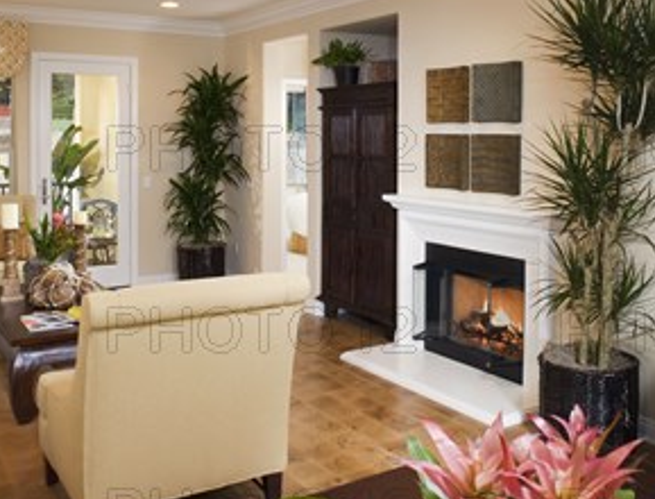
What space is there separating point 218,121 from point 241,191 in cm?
67

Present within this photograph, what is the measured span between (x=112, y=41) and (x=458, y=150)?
12.7 ft

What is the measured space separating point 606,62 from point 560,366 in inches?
53.1

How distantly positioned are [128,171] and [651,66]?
5.24 m

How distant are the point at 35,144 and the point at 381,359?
376 centimetres

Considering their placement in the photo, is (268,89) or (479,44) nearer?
(479,44)

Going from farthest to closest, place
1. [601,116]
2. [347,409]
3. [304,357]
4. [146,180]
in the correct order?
[146,180] → [304,357] → [347,409] → [601,116]

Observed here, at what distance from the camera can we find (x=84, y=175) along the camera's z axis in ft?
24.9

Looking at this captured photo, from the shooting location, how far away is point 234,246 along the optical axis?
7.97m

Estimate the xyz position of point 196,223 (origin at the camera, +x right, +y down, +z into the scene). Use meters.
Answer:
(-1.20, -0.23, 7.67)

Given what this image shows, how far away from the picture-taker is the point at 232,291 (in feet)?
8.95

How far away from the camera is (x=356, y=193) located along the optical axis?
6218 mm

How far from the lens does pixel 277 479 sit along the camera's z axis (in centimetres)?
319

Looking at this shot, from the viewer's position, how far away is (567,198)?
3.92 meters

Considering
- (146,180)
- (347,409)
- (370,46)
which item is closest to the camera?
(347,409)

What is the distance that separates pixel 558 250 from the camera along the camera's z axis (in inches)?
168

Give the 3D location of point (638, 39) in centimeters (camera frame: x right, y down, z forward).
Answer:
(132, -89, 359)

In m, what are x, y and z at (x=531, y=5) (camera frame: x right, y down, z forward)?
(1.09, -1.30, 4.52)

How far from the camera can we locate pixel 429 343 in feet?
18.5

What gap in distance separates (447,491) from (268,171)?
22.0ft

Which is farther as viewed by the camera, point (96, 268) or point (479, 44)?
point (96, 268)

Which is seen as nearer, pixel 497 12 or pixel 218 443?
pixel 218 443

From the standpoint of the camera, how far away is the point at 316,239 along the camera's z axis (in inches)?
268
